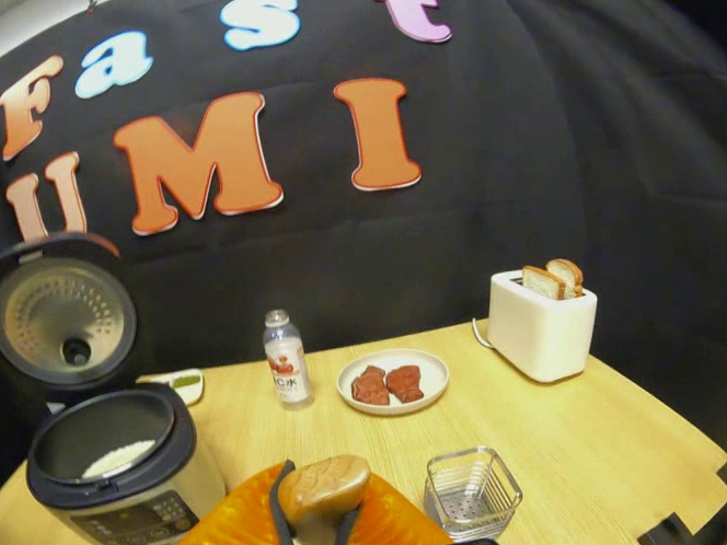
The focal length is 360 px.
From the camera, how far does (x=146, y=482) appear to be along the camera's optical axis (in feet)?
0.685

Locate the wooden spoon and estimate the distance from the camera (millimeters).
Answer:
(322,487), 94 millimeters

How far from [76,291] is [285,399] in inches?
15.57

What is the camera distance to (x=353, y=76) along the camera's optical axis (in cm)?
70.2

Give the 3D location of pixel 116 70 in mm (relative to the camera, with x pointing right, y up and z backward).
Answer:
(-579, 616, -578)

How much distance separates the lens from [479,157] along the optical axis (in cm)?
79.7

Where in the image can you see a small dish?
(179, 383)

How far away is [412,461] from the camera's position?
1.300 ft

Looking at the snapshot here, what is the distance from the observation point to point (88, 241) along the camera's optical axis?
0.297 metres

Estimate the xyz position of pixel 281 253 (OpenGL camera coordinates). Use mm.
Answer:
(-182, 51, -777)

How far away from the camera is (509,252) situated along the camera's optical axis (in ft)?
2.850

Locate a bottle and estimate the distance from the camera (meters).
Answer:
(286, 357), 0.541 meters

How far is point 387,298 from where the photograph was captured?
0.844 meters

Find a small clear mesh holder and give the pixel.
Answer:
(472, 494)

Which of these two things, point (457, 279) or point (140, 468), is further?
point (457, 279)

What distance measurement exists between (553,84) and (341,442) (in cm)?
113.7

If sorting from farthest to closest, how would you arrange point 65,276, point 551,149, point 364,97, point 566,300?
point 551,149
point 364,97
point 566,300
point 65,276

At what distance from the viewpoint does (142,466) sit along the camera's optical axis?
228 millimetres

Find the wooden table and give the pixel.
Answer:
[589,474]

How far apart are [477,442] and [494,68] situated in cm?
96.4

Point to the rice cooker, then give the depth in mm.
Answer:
[118,497], 184 mm

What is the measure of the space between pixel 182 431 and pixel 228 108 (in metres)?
0.727

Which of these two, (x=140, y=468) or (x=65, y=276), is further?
(x=65, y=276)
